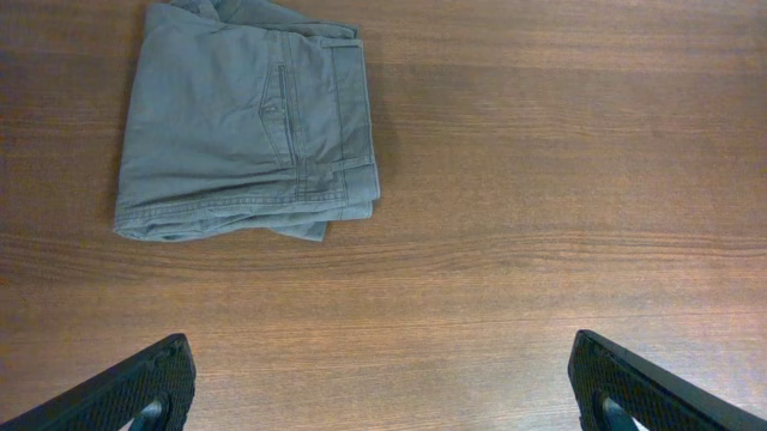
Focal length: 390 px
Q1. The gripper needs to line up with the grey garment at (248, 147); what side-to-side move does that take?
[1] left: 0.15 m
[2] right: 0.15 m
A1. 1

Q2. Can you tell how far the grey garment is from the camera?
[1] 2.35 m
[2] 1.35 m
[3] 0.77 m
[4] 0.44 m
A2. 4

